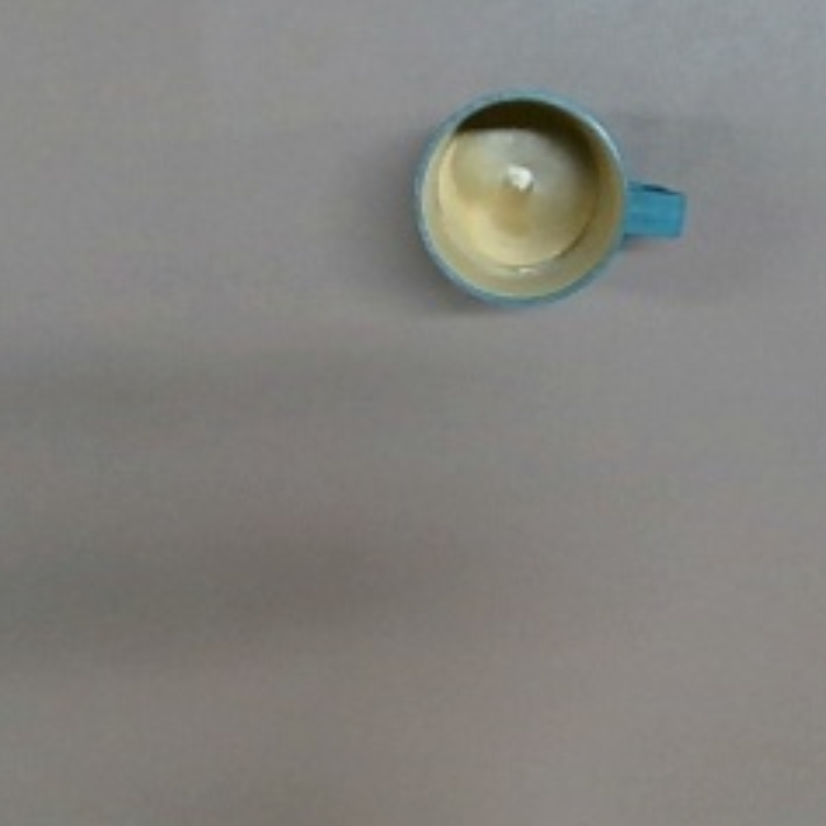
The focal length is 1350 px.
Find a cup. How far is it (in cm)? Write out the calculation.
Location: (528, 200)
Edge pixels: (427, 250), (614, 148)
Span in the image = √((614 − 427)² + (250 − 148)²) = 213 px
Actual span ≈ 9.3 cm
Depth = focal length × actual span / span in the image = 1350 × 9.3 / 213 = 58.9 cm
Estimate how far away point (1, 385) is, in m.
0.640
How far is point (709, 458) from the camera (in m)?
0.640
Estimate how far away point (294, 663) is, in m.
0.668
